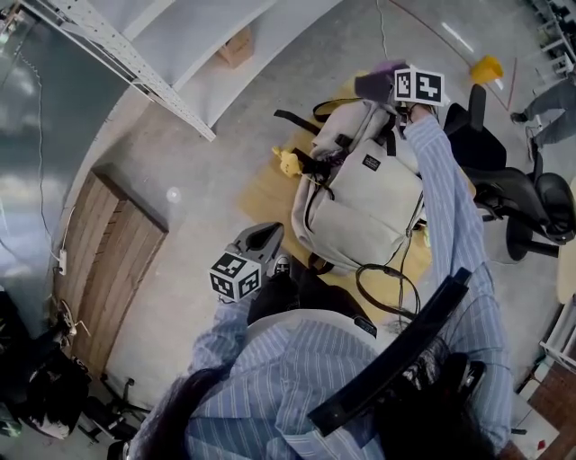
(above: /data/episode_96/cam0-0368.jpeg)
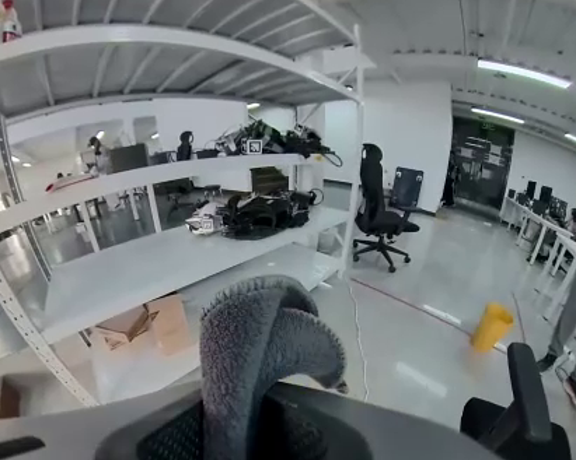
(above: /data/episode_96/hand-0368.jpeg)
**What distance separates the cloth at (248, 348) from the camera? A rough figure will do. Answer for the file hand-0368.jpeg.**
From the lens, the cloth at (248, 348) is about 3 inches away.

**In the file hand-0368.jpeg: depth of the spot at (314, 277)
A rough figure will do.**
The scene depth at the spot at (314, 277) is 65 inches.

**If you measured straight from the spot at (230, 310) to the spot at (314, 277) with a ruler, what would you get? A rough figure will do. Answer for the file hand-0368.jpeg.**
In the real scene, the spot at (230, 310) and the spot at (314, 277) are separated by 64 inches, point to point.

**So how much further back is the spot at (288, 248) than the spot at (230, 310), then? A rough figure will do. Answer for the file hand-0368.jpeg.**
The distance from the camera to the spot at (288, 248) exceeds that to the spot at (230, 310) by 80 inches.

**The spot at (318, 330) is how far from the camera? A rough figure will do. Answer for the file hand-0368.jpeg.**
The estimated depth of the spot at (318, 330) from the camera is 4 inches.

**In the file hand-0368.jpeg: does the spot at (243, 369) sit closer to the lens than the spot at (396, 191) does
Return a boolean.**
True

